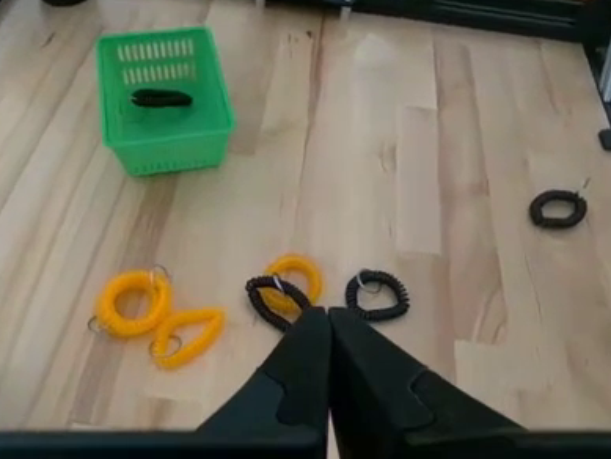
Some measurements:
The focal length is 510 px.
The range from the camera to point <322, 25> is 64 centimetres.
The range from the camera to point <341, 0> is 64 centimetres.
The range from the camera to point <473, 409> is 6 centimetres.
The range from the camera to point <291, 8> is 66 centimetres.
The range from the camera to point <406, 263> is 45 centimetres.
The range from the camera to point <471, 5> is 67 centimetres.
